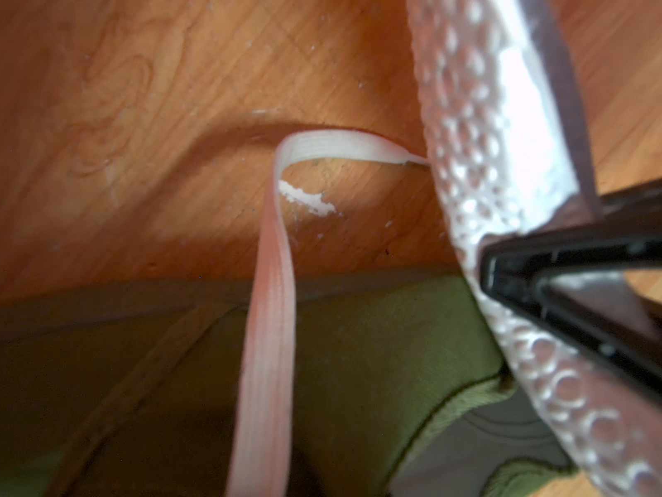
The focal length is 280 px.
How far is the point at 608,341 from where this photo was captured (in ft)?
0.253

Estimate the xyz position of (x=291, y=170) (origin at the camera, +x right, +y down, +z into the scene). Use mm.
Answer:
(-16, -30, 112)

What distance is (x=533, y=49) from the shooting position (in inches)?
2.65

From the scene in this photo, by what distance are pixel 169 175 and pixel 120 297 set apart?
1.87 inches

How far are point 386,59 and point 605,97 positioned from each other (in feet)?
0.370

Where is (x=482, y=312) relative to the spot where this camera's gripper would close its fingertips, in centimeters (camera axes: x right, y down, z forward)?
(5.6, -2.5, 1.0)

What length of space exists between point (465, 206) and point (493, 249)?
16 mm

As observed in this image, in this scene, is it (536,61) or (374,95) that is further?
(374,95)

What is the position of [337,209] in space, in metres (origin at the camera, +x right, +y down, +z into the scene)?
(0.003, -0.016, 0.119)

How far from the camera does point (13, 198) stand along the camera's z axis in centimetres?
10.0

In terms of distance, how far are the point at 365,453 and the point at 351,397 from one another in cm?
1.4

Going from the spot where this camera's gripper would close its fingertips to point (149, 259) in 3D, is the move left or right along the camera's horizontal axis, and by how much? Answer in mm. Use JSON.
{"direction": "left", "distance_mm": 74}

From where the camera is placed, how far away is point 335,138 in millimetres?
111

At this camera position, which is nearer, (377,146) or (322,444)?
(322,444)

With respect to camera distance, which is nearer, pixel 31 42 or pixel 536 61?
pixel 536 61

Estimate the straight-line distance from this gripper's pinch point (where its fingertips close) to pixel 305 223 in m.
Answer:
0.063

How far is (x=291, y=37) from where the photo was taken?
102mm

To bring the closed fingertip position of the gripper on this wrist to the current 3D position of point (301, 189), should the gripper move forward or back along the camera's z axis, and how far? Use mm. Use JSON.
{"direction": "forward", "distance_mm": 18}

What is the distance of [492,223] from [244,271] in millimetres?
95

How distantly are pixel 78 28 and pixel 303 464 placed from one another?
0.141 meters

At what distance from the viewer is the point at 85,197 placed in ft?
0.339

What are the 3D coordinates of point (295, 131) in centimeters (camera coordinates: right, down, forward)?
(-1.4, -4.4, 10.9)

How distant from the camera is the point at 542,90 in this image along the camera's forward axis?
7.0 centimetres

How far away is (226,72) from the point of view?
0.101m

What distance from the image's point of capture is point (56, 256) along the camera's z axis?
0.348 feet
